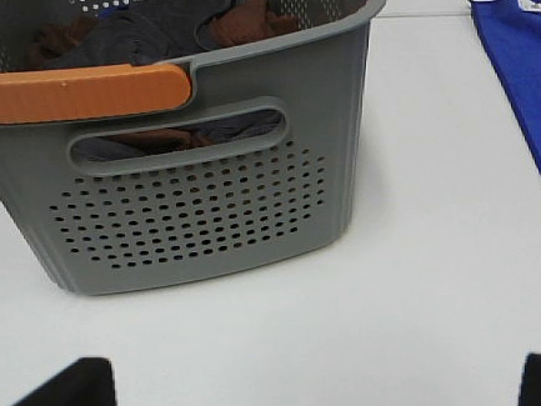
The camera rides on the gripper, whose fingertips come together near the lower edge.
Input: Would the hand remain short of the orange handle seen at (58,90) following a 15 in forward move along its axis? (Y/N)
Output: N
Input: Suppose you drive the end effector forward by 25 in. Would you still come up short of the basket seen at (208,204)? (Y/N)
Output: N
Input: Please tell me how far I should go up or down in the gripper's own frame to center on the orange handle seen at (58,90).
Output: 1.3 in up
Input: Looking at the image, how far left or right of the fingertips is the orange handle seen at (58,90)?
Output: 4.8 in left
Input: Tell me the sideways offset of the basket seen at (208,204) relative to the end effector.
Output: 2.6 in left
